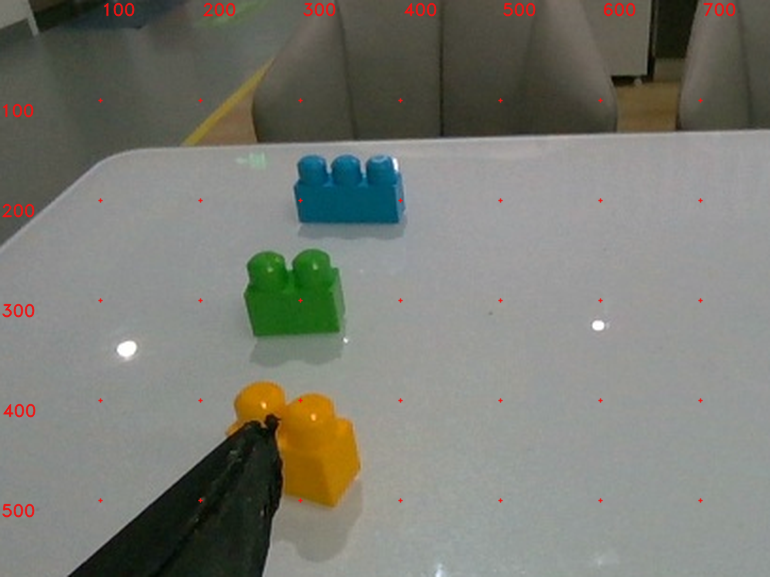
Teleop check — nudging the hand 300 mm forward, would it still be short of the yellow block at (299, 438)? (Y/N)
N
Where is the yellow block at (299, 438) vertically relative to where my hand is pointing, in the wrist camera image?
Approximately 216 mm down.
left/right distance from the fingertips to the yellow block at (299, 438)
113 mm left.
